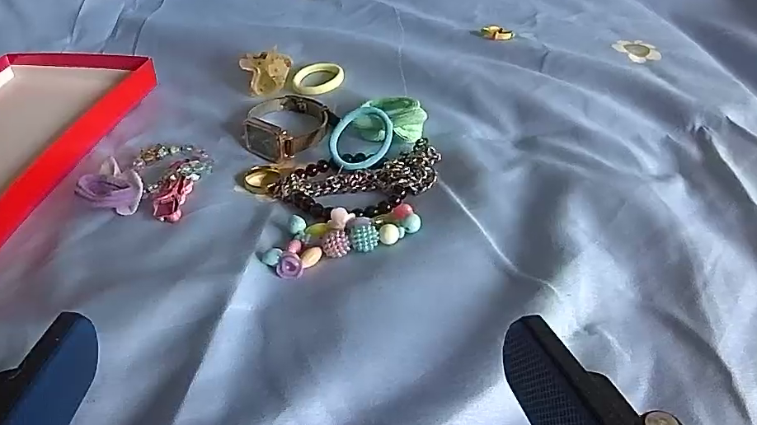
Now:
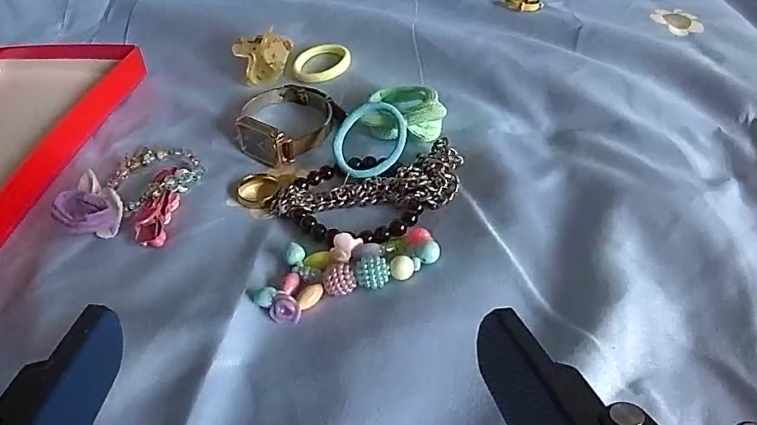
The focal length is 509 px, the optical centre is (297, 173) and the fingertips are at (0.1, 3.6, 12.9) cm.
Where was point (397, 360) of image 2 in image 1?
[386, 303]
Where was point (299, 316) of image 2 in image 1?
[302, 272]
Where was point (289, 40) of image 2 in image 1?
[289, 58]
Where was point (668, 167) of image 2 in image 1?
[619, 165]
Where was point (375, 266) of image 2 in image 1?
[367, 233]
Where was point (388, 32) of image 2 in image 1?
[377, 54]
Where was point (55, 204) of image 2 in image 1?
[79, 185]
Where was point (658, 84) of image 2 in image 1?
[614, 99]
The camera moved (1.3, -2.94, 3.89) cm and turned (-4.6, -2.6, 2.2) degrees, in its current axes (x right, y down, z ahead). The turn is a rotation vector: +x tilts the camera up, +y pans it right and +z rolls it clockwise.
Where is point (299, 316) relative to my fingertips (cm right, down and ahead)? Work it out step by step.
In image 1: (302, 272)
Lens distortion: small
Without the rotation = (302, 272) rotated by (4.6, 2.6, -2.2) degrees = (328, 230)
Parallax in y = 230 - 316 = -86 px
Pixels from centre = 230 - 173 = 57 px
Depth = (focal length · move down - pixels from centre · move ahead) / parallax = (509 · (-2.94) - 57 · 3.89) / (-86) = (-1496.46 - 221.73) / (-86) = -1718.19 / (-86) = 20.0 cm
Right of the camera ≈ 0.1 cm
Down from the camera ≈ 5.8 cm
From the fingertips = (right, down, depth) - fingertips = (0.1, 5.8, 20.0) - (0.1, 3.6, 12.9) = (0.0, 2.2, 7.1) cm
Is that point where the fingertips would close? no
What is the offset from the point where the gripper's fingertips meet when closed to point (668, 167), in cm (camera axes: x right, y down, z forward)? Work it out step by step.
In image 1: (619, 165)
Lens distortion: too large to triangulate
Depth by eye ≈ 20.5 cm
Right of the camera ≈ 18.6 cm
Down from the camera ≈ -0.3 cm
From the fingertips = (right, down, depth) - fingertips = (18.6, -0.3, 20.5) - (0.1, 3.6, 12.9) = (18.5, -3.9, 7.6) cm
Is that point where the fingertips would close? no
